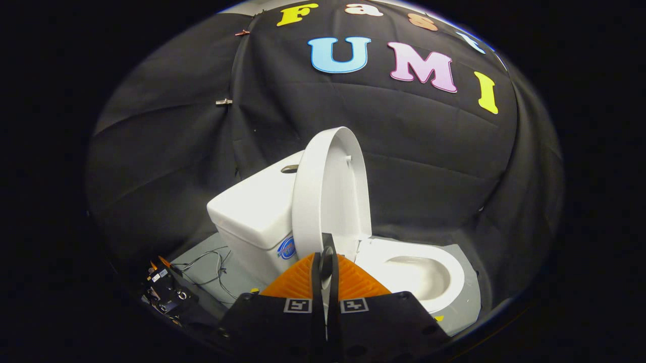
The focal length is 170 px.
Depth of the spot at column 390, row 186 from the viewer in centimetres? No need to be exact.
approx. 85 centimetres
The spot at column 252, row 137 or the spot at column 334, row 124: which one is nearer the camera?
the spot at column 334, row 124
How far is the spot at column 449, row 126 away from the spot at column 239, row 126 in centimetres? No need to be exact.
approx. 120 centimetres
How far is the spot at column 396, row 196 from the spot at column 390, row 186 in centimetres? No need to be exact.
approx. 8 centimetres
Report the depth value at the spot at column 239, row 126. Use centimetres. No need to be exact.
approx. 89 centimetres
Camera-to-spot at column 449, row 126 range in centimetres? No need to be exact.
approx. 59 centimetres
Find the distance between the spot at column 373, row 305 and the camera. Use centimetres. No need to be exact.
approx. 6 centimetres
